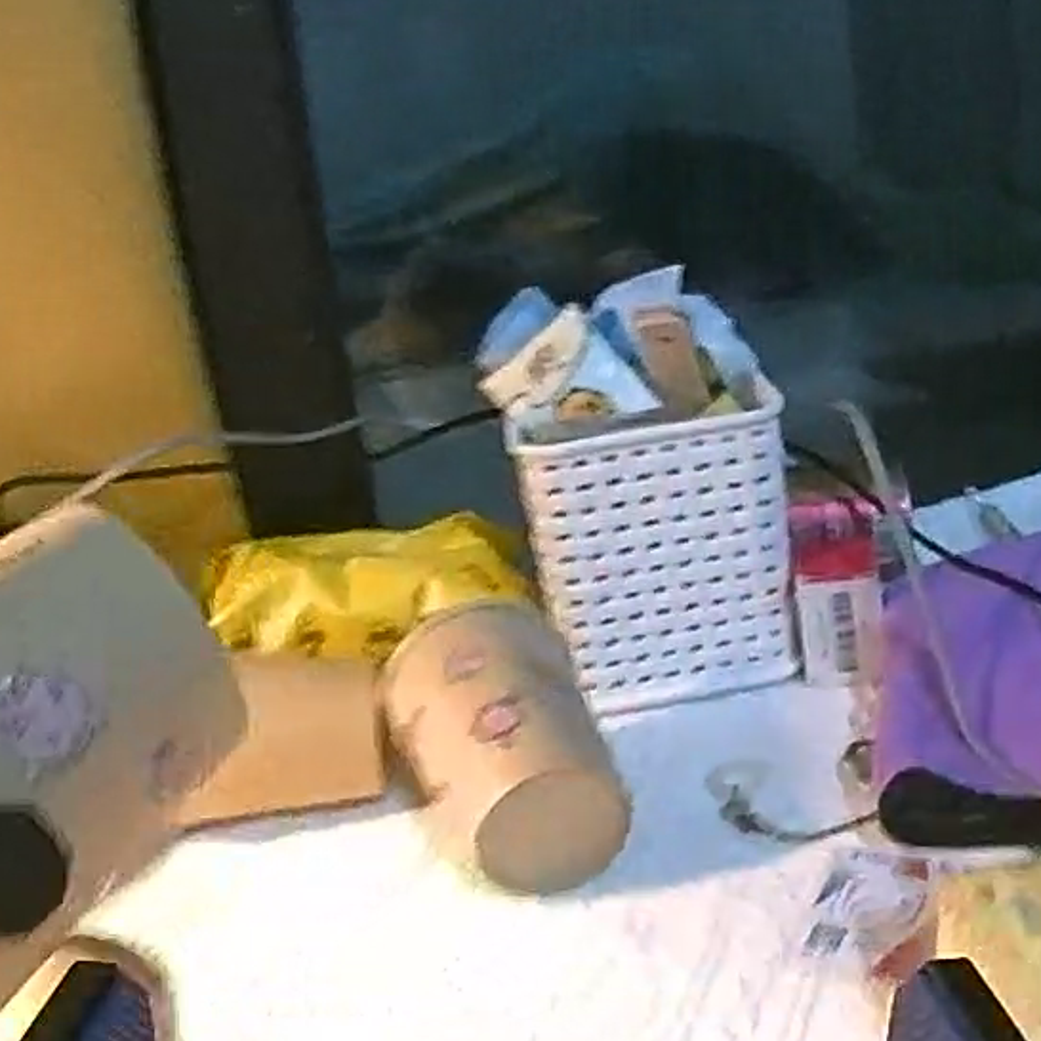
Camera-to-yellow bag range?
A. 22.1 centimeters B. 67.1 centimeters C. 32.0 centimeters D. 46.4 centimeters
D
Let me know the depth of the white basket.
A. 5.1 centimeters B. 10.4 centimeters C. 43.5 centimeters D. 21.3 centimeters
C
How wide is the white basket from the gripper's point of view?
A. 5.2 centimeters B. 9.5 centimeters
B
